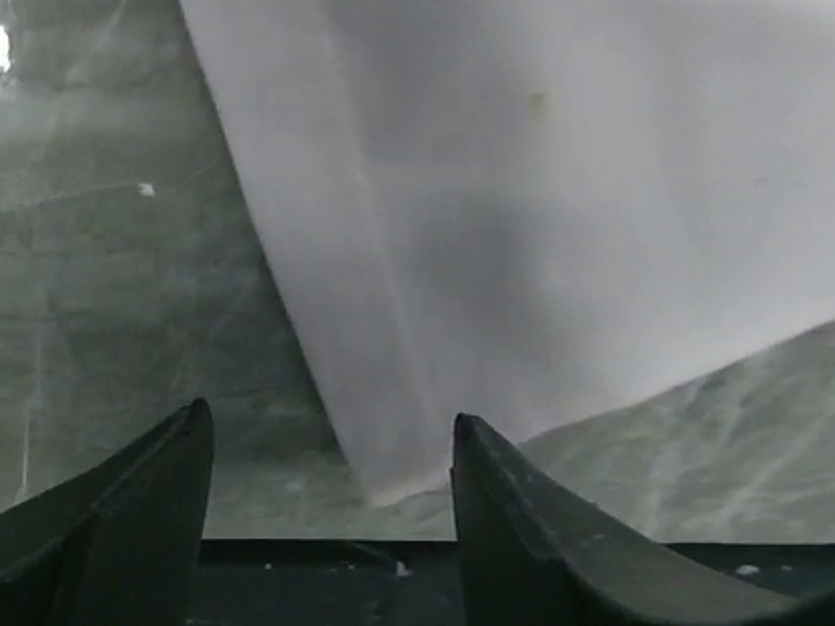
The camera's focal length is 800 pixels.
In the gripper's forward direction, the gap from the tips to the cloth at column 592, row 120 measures four centimetres.
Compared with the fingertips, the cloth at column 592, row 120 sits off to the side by five centimetres right.
